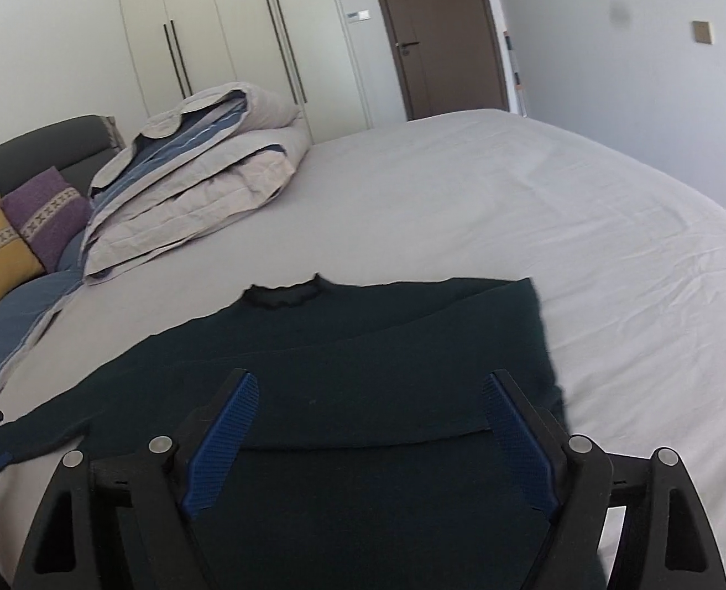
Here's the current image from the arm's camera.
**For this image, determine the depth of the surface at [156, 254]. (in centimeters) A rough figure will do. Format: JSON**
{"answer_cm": 76}

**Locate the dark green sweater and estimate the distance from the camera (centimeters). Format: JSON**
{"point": [379, 347], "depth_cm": 31}

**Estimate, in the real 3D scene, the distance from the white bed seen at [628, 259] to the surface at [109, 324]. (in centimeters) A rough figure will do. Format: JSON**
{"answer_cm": 84}

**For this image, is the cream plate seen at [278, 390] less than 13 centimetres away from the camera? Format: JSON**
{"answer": null}

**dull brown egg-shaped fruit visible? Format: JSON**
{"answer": false}

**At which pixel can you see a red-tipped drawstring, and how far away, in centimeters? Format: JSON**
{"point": null, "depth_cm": null}

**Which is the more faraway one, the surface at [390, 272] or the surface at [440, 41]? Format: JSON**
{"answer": "surface at [440, 41]"}

